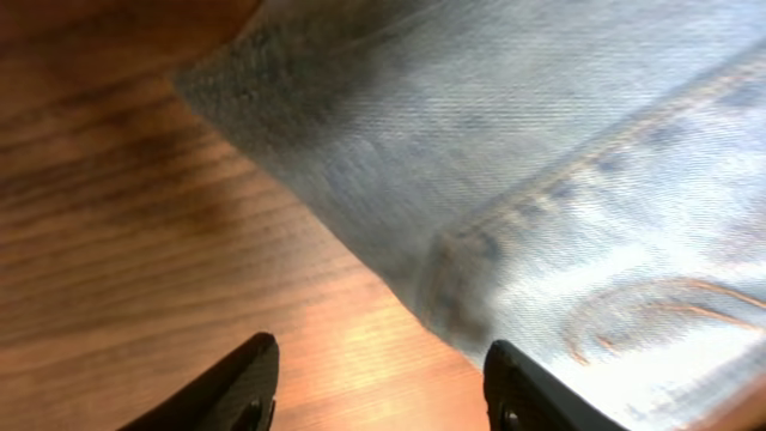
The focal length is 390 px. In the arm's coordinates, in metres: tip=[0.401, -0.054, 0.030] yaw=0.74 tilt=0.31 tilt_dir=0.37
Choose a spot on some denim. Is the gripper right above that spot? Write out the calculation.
Denim: at (467, 107)
Where the gripper would land: (348, 259)
Error right in the image ≈ 0.035 m
Error up in the image ≈ 0.048 m
Image right, in the arm's axes = (cos(yaw), sin(yaw)) = (cos(0.74), sin(0.74)) = (0.738, 0.674)
Image up, in the arm's axes = (-sin(yaw), cos(yaw)) = (-0.674, 0.738)
Move = error right × image right + error up × image up = 0.035 × (0.738, 0.674) + 0.048 × (-0.674, 0.738) = (-0.007, 0.059) m
Target = tip + move = (0.401, -0.054) + (-0.007, 0.059) = (0.394, 0.005) m
Distance to move = √((-0.007)² + 0.059²) = 0.059 m
Lined up (within 0.02 m)? 0.059 ≥ 0.02, so no
